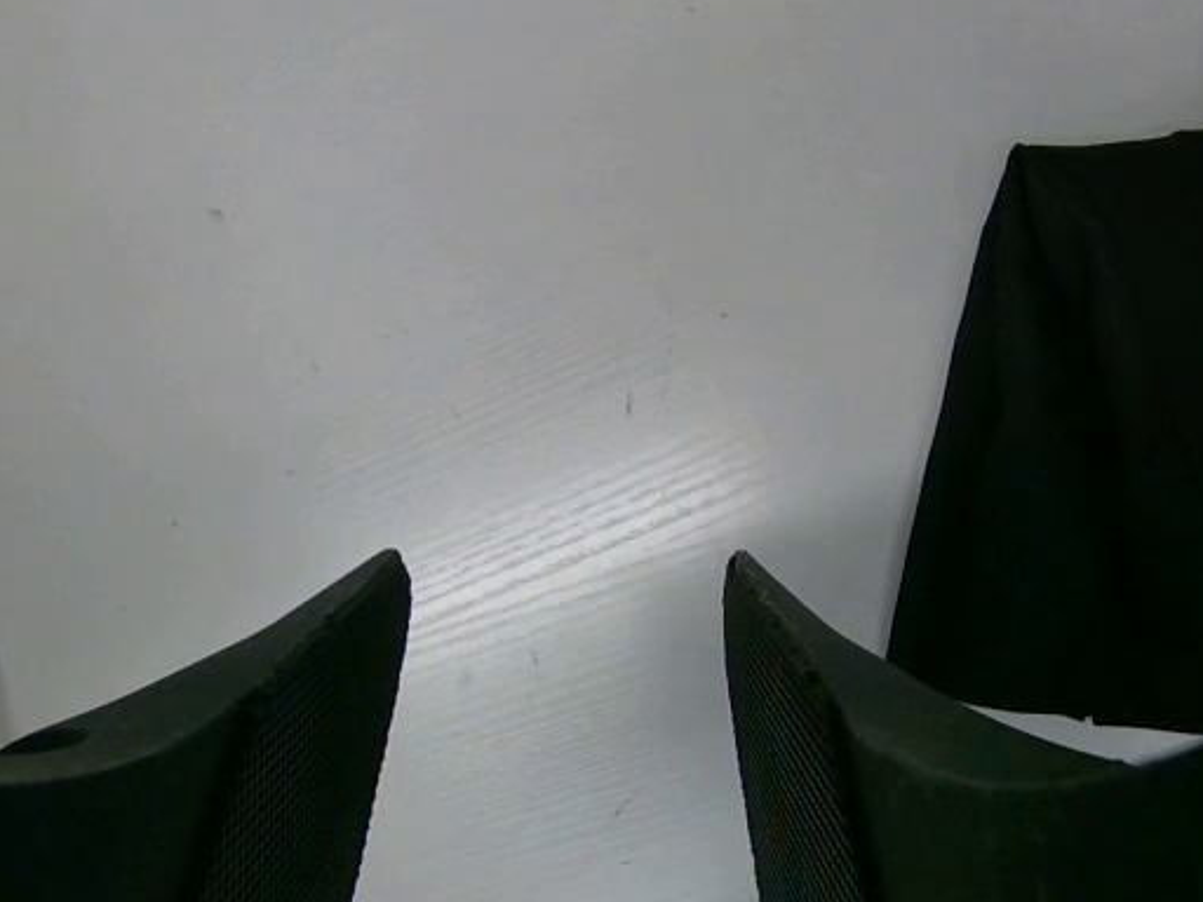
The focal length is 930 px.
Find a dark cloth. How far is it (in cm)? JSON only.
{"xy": [1126, 557], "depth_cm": 31.9}
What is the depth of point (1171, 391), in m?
0.319
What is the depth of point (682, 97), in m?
0.365
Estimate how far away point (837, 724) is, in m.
0.082
